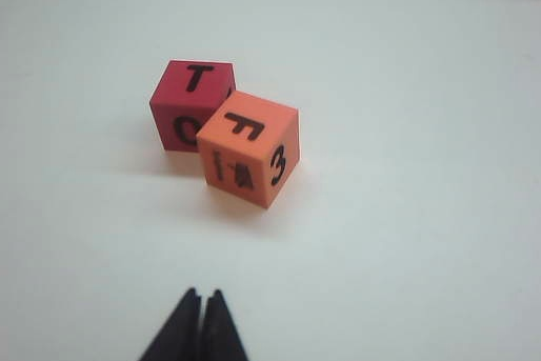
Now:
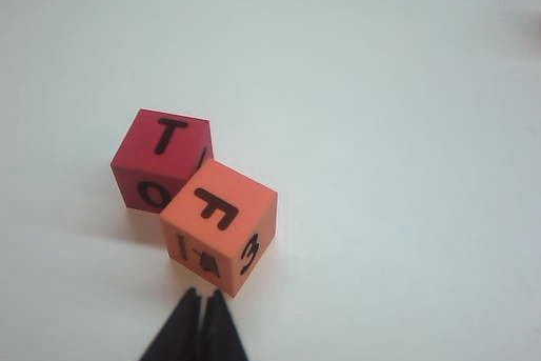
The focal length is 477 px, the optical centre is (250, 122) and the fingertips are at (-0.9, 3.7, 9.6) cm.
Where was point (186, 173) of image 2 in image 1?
[216, 103]
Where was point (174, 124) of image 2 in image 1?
[201, 69]
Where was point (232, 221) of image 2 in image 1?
[259, 133]
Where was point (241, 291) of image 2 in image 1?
[274, 203]
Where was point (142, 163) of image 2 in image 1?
[176, 99]
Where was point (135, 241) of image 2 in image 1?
[174, 175]
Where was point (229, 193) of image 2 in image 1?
[255, 113]
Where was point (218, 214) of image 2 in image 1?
[247, 130]
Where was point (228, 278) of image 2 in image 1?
[261, 186]
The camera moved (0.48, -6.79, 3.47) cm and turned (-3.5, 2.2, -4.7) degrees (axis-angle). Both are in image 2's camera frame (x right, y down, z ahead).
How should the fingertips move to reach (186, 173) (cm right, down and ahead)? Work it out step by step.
Match in image 1: (216, 103)
Lens distortion: small
Without the rotation = (216, 103) rotated by (3.5, -2.2, 4.7) degrees = (200, 70)
Parallax in y = 70 − 173 = -103 px
Pixels from centre = 70 − 122 = -52 px
Depth = (focal length × move down − pixels from centre × move ahead) / parallax = (477 × (-6.79) − (-52) × 3.47) / (-103) = (-3238.83 − (-180.44)) / (-103) = -3058.39 / (-103) = 29.7 cm
Right of the camera = (x − centre x) × depth / focal length = (186 − 250) × 29.7 / 477 = -4.0 cm
Down from the camera = (y − centre y) × depth / focal length = (173 − 122) × 29.7 / 477 = 3.2 cm
Offset = (right, down, depth) − fingertips = (-4.0, 3.2, 29.7) − (-0.9, 3.7, 9.6) = (-3.1, -0.5, 20.1) cm
Between the fingers? no
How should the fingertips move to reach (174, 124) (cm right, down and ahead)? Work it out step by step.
Match in image 1: (201, 69)
Lens distortion: small
Without the rotation = (201, 69) rotated by (3.5, -2.2, 4.7) degrees = (188, 34)
Parallax in y = 34 − 124 = -90 px
Pixels from centre = 34 − 122 = -88 px
Depth = (focal length × move down − pixels from centre × move ahead) / parallax = (477 × (-6.79) − (-88) × 3.47) / (-90) = (-3238.83 − (-305.36)) / (-90) = -2933.47 / (-90) = 32.6 cm
Right of the camera = (x − centre x) × depth / focal length = (174 − 250) × 32.6 / 477 = -5.2 cm
Down from the camera = (y − centre y) × depth / focal length = (124 − 122) × 32.6 / 477 = 0.1 cm
Offset = (right, down, depth) − fingertips = (-5.2, 0.1, 32.6) − (-0.9, 3.7, 9.6) = (-4.3, -3.6, 23.0) cm
Between the fingers? no
